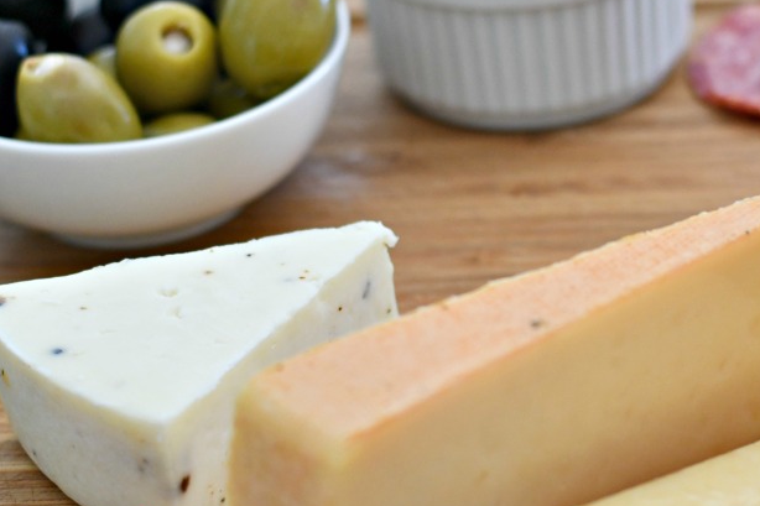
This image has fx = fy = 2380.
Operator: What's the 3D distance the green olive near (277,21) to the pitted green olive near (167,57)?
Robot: 2.5 cm
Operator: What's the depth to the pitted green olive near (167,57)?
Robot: 51.7 cm
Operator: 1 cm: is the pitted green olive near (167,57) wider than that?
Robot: yes
